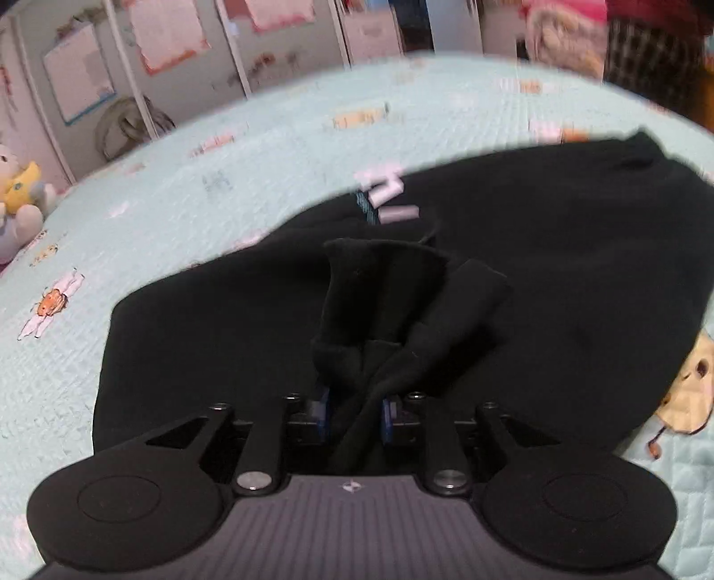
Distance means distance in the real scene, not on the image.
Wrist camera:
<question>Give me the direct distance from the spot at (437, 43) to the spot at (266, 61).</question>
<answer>1.79 meters</answer>
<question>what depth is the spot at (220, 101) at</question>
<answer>1.69 meters</answer>
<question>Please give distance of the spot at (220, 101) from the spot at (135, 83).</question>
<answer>0.61 meters</answer>
